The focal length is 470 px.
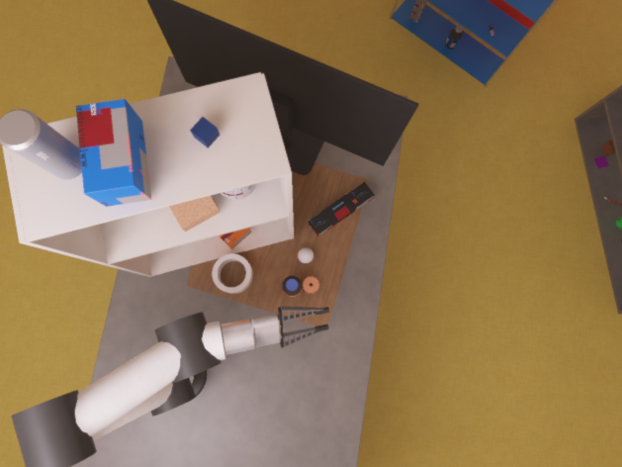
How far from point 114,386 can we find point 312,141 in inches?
32.35

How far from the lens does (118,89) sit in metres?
2.12

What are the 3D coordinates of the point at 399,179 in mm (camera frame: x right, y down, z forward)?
(394, -241, 2089)

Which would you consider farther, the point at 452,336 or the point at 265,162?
the point at 452,336

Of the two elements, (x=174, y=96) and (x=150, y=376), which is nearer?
(x=174, y=96)

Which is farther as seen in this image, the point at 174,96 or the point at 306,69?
the point at 306,69

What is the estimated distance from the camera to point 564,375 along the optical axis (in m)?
1.96

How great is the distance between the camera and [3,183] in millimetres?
2031

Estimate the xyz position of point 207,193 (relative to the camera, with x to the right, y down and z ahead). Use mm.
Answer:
(-155, -60, 694)

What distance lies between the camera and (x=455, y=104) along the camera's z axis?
2160mm

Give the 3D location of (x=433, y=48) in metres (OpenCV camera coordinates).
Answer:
(0.578, -0.870, 2.205)

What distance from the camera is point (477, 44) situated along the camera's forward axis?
7.236 feet

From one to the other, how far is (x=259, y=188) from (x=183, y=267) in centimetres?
40.5

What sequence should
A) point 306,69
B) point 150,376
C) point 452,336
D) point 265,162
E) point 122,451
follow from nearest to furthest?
1. point 265,162
2. point 150,376
3. point 306,69
4. point 122,451
5. point 452,336

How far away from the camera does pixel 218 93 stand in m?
0.72

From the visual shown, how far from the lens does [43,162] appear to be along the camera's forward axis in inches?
24.11

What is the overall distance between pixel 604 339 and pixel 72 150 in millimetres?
2154

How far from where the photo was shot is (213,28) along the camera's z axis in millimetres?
929

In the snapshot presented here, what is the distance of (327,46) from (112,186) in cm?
180.8

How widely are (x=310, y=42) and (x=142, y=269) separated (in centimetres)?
146.7

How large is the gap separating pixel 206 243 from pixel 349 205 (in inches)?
16.09

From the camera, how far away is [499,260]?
6.689ft

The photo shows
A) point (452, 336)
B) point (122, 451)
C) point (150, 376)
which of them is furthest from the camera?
point (452, 336)
